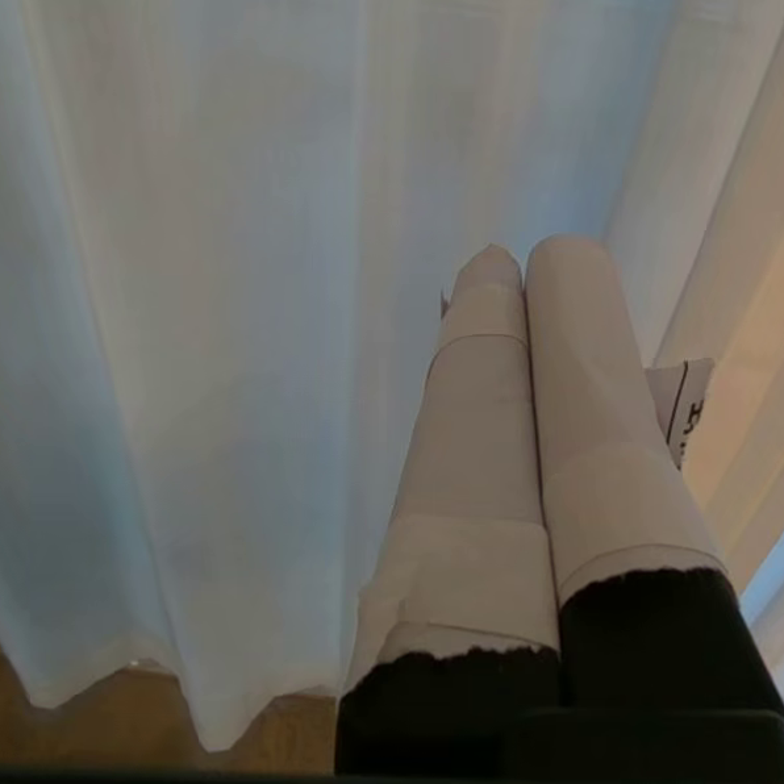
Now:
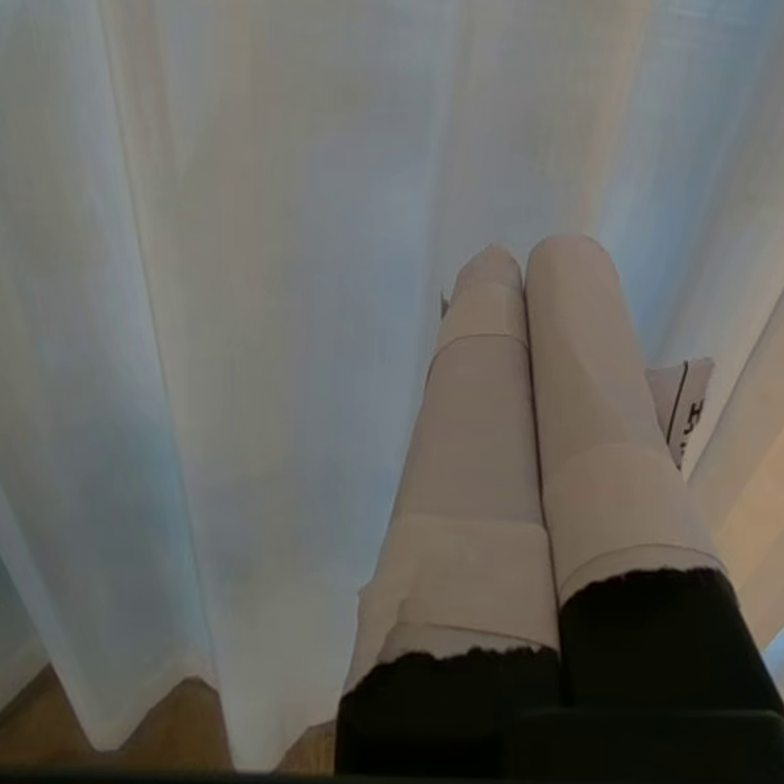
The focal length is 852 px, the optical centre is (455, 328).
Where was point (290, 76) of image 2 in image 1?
[219, 65]
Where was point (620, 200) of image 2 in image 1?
[537, 183]
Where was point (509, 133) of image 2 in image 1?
[427, 118]
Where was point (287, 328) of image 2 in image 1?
[229, 310]
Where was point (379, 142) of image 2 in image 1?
[306, 128]
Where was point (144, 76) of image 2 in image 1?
[82, 66]
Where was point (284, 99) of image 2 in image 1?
[216, 87]
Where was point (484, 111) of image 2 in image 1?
[402, 97]
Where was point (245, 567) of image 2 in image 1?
[200, 551]
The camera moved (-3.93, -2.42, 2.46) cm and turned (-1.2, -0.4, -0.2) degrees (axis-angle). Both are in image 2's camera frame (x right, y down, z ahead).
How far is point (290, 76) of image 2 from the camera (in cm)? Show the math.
Same point in image 1: (219, 65)
Lens distortion: small
Without the rotation = (219, 65) rotated by (1.2, 0.4, 0.2) degrees = (225, 45)
Parallax in x = 225 - 290 = -65 px
Pixels from centre = 225 - 455 = -230 px
Depth = (focal length * move right - pixels from centre * move ahead) / parallax = (852 * (-3.93) - (-230) * 2.46) / (-65) = (-3348.36 - (-565.8)) / (-65) = -2782.56 / (-65) = 42.8 cm
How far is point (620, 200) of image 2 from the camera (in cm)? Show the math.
Same point in image 1: (537, 183)
Lens distortion: small
Without the rotation = (537, 183) rotated by (1.2, 0.4, 0.2) degrees = (544, 165)
Parallax in x = 544 - 620 = -76 px
Pixels from centre = 544 - 455 = 89 px
Depth = (focal length * move right - pixels from centre * move ahead) / parallax = (852 * (-3.93) - 89 * 2.46) / (-76) = (-3348.36 - 218.94) / (-76) = -3567.3 / (-76) = 46.9 cm
